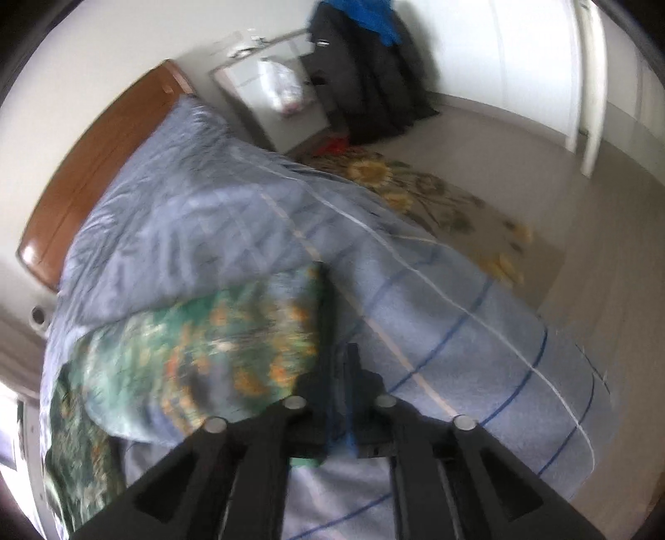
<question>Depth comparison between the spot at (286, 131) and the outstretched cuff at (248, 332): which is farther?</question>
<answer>spot at (286, 131)</answer>
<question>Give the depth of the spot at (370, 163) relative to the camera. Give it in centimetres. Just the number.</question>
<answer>126.1</answer>
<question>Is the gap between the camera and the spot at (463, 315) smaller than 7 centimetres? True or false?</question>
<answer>false</answer>
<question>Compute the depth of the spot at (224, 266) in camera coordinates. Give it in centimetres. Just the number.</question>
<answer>29.4</answer>
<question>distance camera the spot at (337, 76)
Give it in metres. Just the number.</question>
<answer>1.019</answer>
